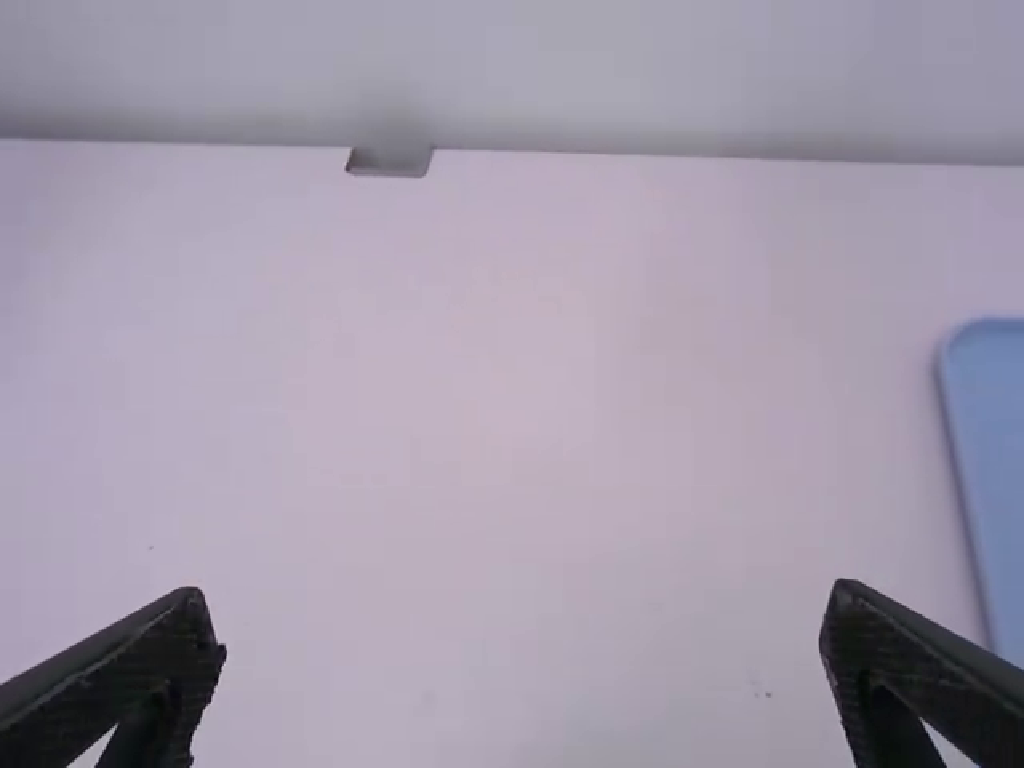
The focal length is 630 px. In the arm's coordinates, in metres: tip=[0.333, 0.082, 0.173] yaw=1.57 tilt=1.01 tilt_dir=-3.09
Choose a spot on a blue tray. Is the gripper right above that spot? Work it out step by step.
Blue tray: pixel (1002, 482)
Going straight down, the gripper lands at: (564, 726)
Gap right in the picture: about 0.221 m
Gap up in the picture: about 0.102 m
Picture right, in the arm's axes = (cos(yaw), sin(yaw)) = (cos(1.57), sin(1.57)) = (0.001, 1.000)
Picture up, in the arm's axes = (-sin(yaw), cos(yaw)) = (-1.000, 0.001)
Move = gap right * picture right + gap up * picture up = 0.221 * (0.001, 1.000) + 0.102 * (-1.000, 0.001) = (-0.102, 0.221) m
New position = tip + move = (0.333, 0.082) + (-0.102, 0.221) = (0.231, 0.303) m
Distance to move = sqrt((-0.102)^2 + 0.221^2) = 0.243 m
Lined up (within 0.02 m)? 0.243 >= 0.02, so no
